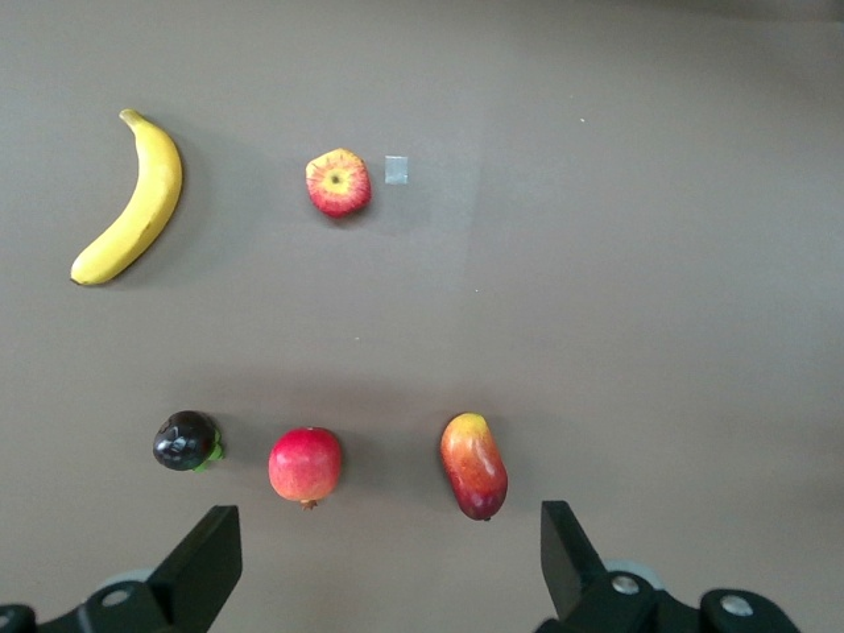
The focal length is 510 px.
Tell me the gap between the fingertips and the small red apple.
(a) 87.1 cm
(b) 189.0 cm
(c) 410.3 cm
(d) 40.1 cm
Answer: d
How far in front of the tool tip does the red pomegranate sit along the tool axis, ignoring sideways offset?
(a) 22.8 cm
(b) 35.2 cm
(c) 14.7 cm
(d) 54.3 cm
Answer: b
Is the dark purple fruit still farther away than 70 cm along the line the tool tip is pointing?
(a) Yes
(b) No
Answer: b
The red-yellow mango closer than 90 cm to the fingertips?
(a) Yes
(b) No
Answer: a
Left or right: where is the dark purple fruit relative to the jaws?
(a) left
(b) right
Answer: a
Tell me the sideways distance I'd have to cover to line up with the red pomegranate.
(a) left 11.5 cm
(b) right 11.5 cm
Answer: a
